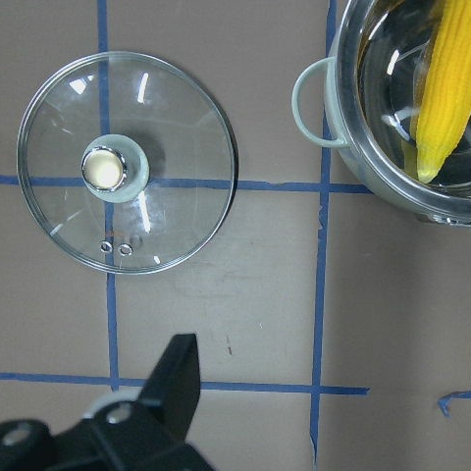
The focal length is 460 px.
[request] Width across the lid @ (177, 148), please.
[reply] 23.8 cm
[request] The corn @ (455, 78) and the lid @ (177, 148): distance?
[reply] 28.9 cm
